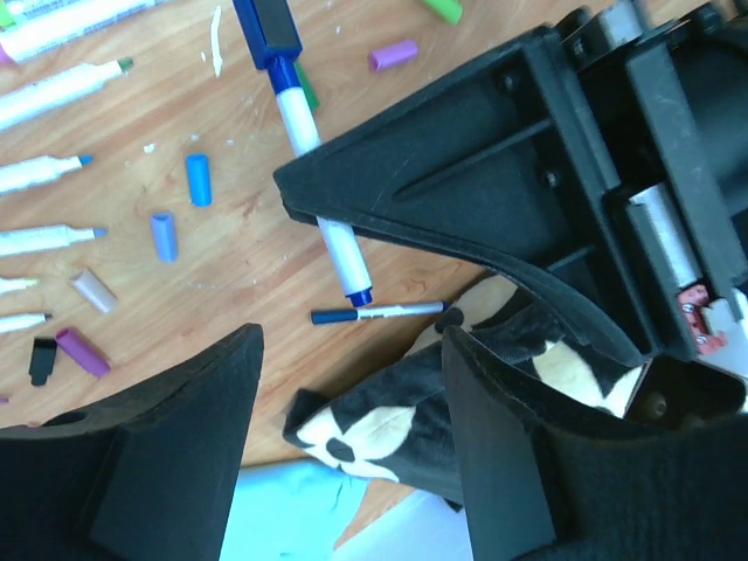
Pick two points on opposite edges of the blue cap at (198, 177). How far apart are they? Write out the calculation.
True size ≈ 3.2 cm
Opposite edges: (196, 155), (202, 206)
Size in the image = √((202 − 196)² + (206 − 155)²) = 51 px
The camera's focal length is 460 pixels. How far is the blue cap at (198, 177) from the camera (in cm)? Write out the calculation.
Depth = focal length × true size ÷ size in the image = 460 × 3.2 ÷ 51 = 28.9 cm
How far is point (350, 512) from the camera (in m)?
0.525
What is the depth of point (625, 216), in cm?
12.1
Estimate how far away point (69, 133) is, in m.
0.243
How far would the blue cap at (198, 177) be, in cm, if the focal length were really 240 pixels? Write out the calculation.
Depth = focal length × true size ÷ size in the image = 240 × 3.2 ÷ 51 = 15.1 cm
